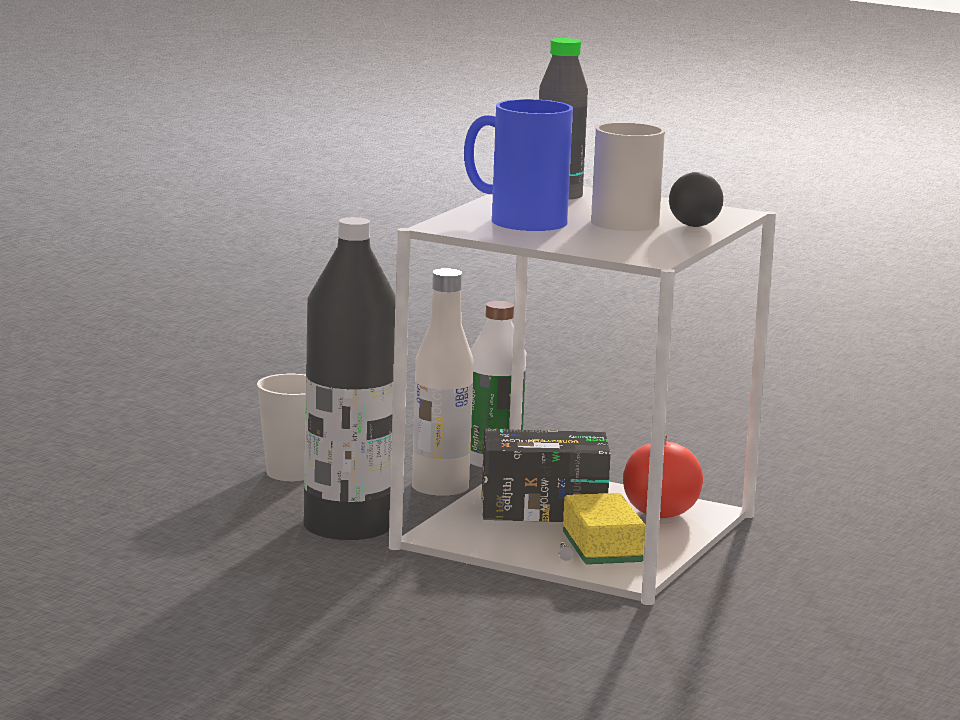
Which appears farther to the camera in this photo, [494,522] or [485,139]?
[485,139]

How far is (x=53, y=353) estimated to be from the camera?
9.636 ft

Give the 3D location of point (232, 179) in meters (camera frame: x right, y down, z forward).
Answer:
(-0.397, -0.289, 3.884)

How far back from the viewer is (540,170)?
7.429ft

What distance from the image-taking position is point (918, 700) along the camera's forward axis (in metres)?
2.063

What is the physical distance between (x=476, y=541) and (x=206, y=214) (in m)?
1.407

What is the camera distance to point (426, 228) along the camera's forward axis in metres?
2.275

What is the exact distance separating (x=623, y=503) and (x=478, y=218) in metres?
0.314

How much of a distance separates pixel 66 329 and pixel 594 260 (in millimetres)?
1054

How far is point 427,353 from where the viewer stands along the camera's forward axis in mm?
2474

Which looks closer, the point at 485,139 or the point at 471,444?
the point at 471,444

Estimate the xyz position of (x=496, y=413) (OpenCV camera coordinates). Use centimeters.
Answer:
(1.8, 5.7, 257.5)

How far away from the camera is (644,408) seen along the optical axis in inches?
110.78

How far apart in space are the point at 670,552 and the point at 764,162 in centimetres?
190.6

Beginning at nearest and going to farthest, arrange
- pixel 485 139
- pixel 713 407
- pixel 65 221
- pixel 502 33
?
pixel 713 407 < pixel 65 221 < pixel 485 139 < pixel 502 33

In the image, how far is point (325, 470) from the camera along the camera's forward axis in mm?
2360

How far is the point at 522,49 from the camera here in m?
5.189
